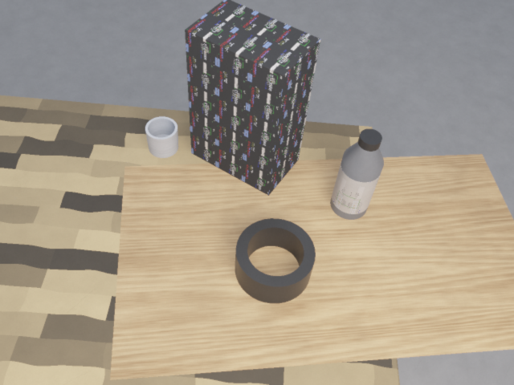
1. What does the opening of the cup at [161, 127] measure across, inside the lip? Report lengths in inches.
~1.7 inches
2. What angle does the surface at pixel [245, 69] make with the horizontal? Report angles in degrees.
~90 deg
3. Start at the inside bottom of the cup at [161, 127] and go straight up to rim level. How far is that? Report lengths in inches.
~1.4 inches
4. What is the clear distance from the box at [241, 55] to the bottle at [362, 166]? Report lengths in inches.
~3.2 inches
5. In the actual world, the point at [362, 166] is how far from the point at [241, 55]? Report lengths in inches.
~8.7 inches
